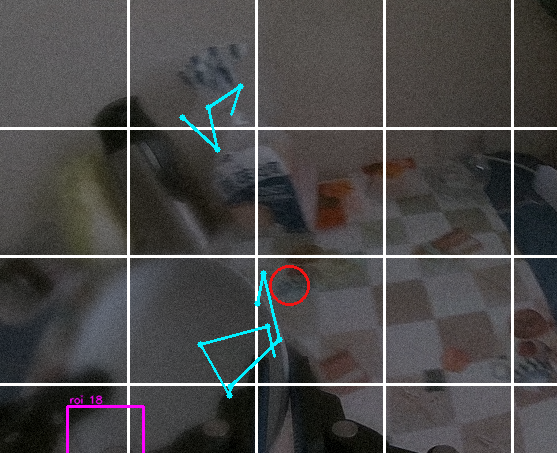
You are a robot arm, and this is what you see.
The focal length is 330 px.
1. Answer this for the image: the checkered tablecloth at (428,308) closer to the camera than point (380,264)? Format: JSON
{"result": true}
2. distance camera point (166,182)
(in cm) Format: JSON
{"result_cm": 41.2}
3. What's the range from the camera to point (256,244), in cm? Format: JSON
{"result_cm": 50.4}
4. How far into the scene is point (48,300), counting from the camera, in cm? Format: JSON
{"result_cm": 54.2}
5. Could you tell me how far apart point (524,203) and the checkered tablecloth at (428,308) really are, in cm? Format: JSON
{"result_cm": 27.1}
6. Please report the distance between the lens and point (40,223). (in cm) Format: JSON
{"result_cm": 66.4}
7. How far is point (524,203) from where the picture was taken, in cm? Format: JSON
{"result_cm": 41.3}
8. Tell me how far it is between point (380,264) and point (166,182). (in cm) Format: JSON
{"result_cm": 29.8}
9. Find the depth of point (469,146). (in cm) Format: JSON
{"result_cm": 40.6}
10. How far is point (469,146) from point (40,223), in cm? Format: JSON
{"result_cm": 91.0}
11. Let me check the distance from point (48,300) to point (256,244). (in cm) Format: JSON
{"result_cm": 45.5}
